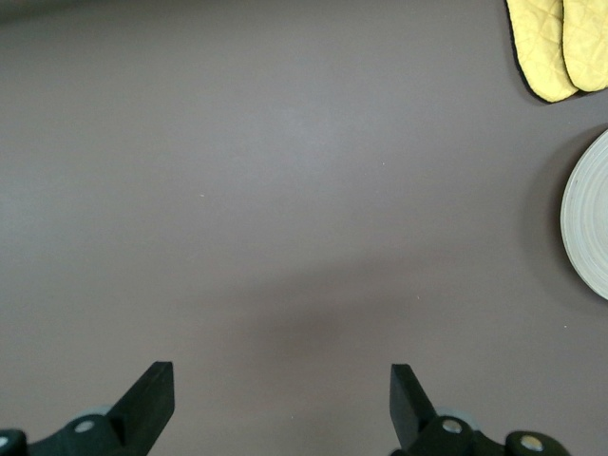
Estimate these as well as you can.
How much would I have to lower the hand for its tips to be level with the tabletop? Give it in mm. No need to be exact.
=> 405 millimetres
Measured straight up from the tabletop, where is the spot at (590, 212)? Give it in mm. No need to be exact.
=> 18 millimetres
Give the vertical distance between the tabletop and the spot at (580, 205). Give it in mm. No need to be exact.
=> 19 millimetres
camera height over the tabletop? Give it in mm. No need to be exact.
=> 561 millimetres
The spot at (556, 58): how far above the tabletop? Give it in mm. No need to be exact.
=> 20 millimetres
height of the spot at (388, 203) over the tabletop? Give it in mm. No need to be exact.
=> 0 millimetres
